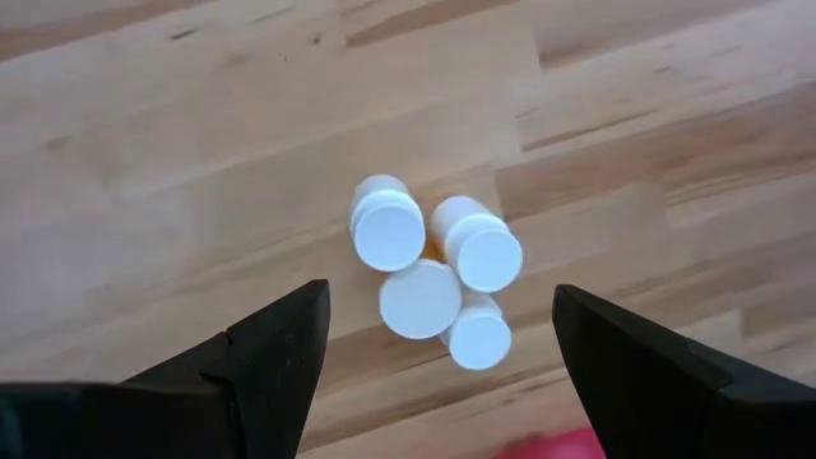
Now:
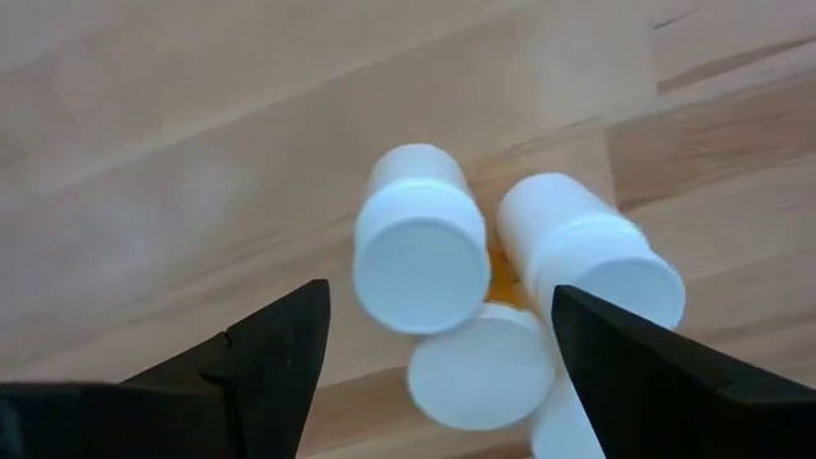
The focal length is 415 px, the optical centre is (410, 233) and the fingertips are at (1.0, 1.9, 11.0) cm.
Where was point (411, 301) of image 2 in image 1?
[385, 251]
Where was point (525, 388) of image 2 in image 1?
[445, 309]
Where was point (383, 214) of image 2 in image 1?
[371, 206]
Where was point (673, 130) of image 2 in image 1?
[532, 174]
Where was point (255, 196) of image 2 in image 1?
[277, 204]
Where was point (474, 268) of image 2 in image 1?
[418, 234]
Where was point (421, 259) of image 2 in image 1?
[390, 228]
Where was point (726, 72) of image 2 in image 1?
[557, 143]
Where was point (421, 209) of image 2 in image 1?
[391, 203]
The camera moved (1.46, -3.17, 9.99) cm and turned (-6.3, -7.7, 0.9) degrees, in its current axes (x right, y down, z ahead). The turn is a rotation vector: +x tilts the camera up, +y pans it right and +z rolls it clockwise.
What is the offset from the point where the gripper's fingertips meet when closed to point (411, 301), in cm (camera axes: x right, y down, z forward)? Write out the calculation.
Same point in image 1: (385, 251)
Lens distortion: small
Corrected for the turn = (385, 251) rotated by (6.3, 7.7, -0.9) degrees = (441, 205)
Shift in y = 205 - 301 = -96 px
Pixels from centre = 205 - 233 = -28 px
Depth = (focal length × move down - pixels from centre × move ahead) / shift = (415 × (-3.17) - (-28) × 9.99) / (-96) = (-1315.55 - (-279.72)) / (-96) = -1035.83 / (-96) = 10.8 cm
Right of the camera = (x - centre x) × depth / focal length = (411 - 410) × 10.8 / 415 = 0.0 cm
Down from the camera = (y - centre y) × depth / focal length = (301 - 233) × 10.8 / 415 = 1.8 cm
From the fingertips = (right, down, depth) - fingertips = (0.0, 1.8, 10.8) - (1.0, 1.9, 11.0) = (-1.0, -0.1, -0.2) cm
Between the fingers? yes
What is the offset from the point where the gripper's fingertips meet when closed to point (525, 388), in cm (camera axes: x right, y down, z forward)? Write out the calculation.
Same point in image 1: (445, 309)
Lens distortion: small
Corrected for the turn = (445, 309) rotated by (6.3, 7.7, -0.9) degrees = (502, 263)
Shift in y = 263 - 388 = -125 px
Pixels from centre = 263 - 233 = 30 px
Depth = (focal length × move down - pixels from centre × move ahead) / shift = (415 × (-3.17) - 30 × 9.99) / (-125) = (-1315.55 - 299.7) / (-125) = -1615.25 / (-125) = 12.9 cm
Right of the camera = (x - centre x) × depth / focal length = (525 - 410) × 12.9 / 415 = 3.6 cm
Down from the camera = (y - centre y) × depth / focal length = (388 - 233) × 12.9 / 415 = 4.8 cm
From the fingertips = (right, down, depth) - fingertips = (3.6, 4.8, 12.9) - (1.0, 1.9, 11.0) = (2.6, 2.9, 1.9) cm
Between the fingers? no
